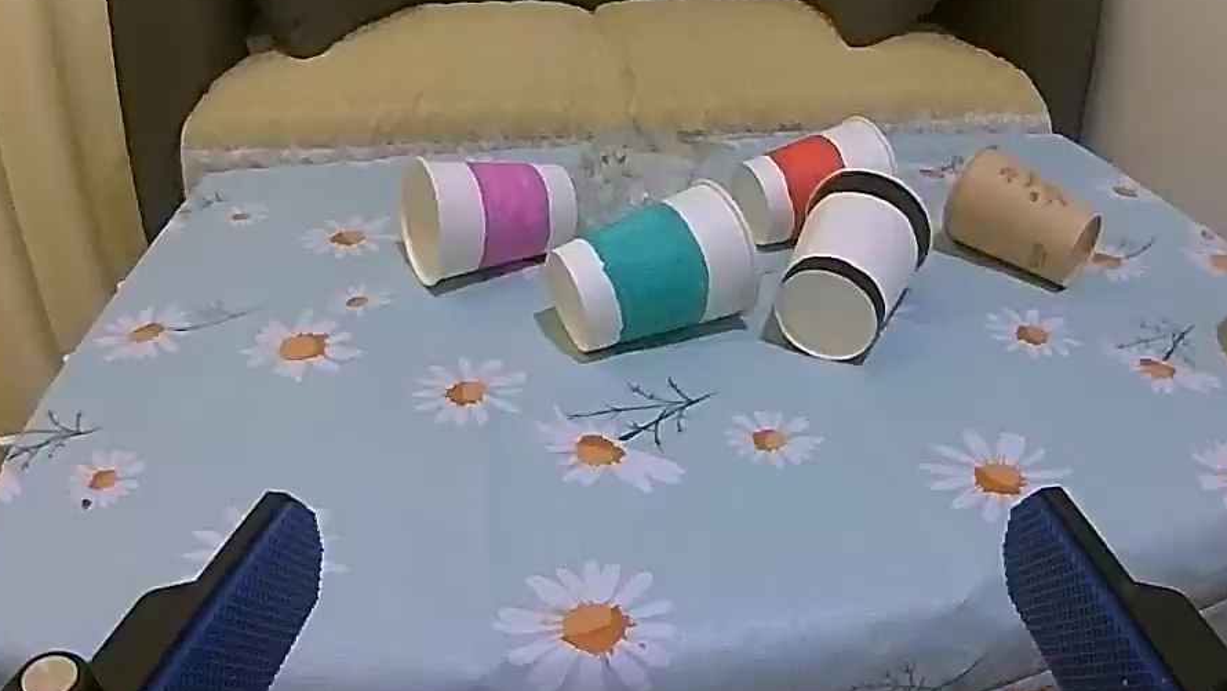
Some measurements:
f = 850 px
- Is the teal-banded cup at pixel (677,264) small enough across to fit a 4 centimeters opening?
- No.
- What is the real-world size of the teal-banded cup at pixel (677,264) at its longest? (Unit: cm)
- 10.2 centimeters.
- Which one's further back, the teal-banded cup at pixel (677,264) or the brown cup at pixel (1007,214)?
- The brown cup.
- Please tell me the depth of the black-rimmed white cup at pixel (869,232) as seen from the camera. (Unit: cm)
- 42.5 centimeters.
